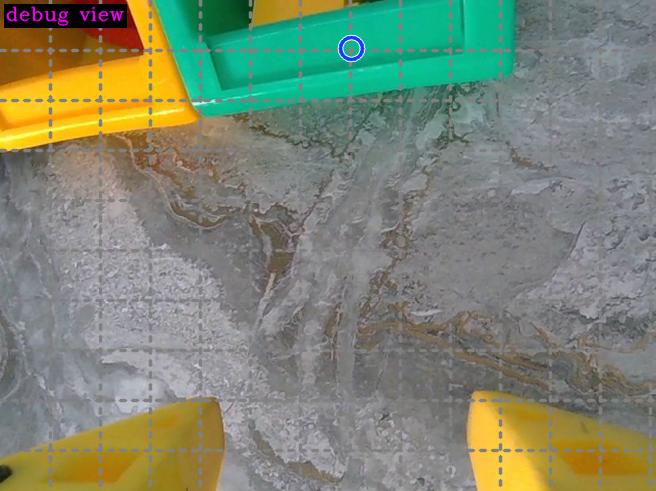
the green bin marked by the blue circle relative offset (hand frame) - Right: 3 mm, up: 65 mm and forward: 103 mm.
